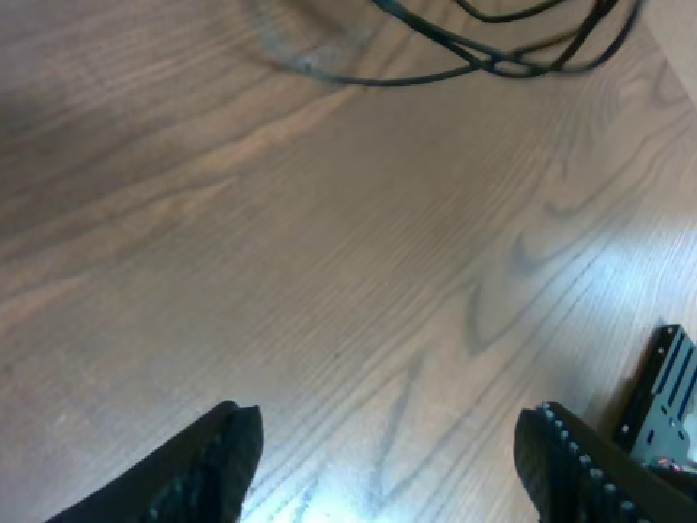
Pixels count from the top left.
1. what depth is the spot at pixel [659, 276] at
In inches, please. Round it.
21 inches
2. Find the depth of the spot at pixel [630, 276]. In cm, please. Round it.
50 centimeters
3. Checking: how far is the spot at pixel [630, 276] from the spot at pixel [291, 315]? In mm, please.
394 millimeters
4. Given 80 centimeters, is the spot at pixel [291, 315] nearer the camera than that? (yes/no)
yes
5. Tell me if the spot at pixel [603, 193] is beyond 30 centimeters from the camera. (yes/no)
yes
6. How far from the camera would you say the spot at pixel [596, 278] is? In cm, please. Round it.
47 centimeters
